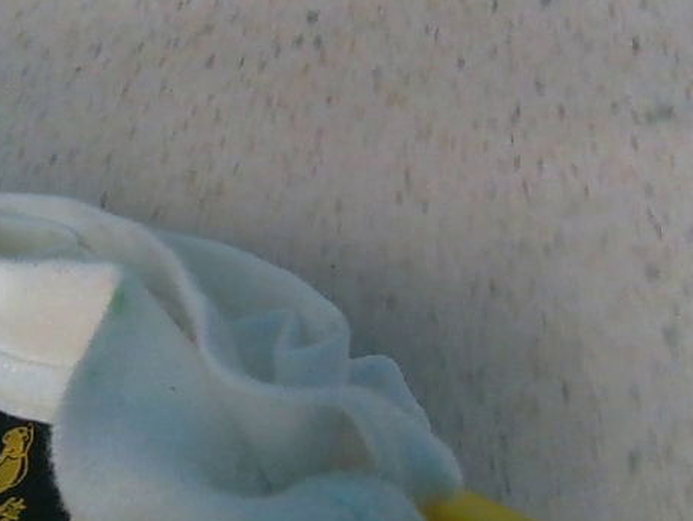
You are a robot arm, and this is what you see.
I'd like the distance from the camera to the surface at <684, 470>. Roughly is fine. Reply in plain English.
About 164 millimetres from the camera.

How far into the scene is the surface at <8, 41>, counting from the camera? Roughly is fine. Reply in plain English.
223 millimetres from the camera.

Depth estimate for the surface at <661, 106>, please. Roughly is fine. Reply in plain English.
167 millimetres from the camera.

Quick one: depth of the surface at <684, 138>? Roughly is fine. Reply in plain English.
That's 166 millimetres.

Find the depth of the surface at <386, 274>. Roughly is fine. Reply in plain English.
Around 185 millimetres.

The surface at <348, 492> or the surface at <515, 235>: which one is farther away from the camera? Reply in plain English.
Looks like the surface at <515, 235>.

Quick check: how far is the surface at <348, 492> from the surface at <515, 235>? Roughly is fine. Reply in plain English.
It's about 117 millimetres.

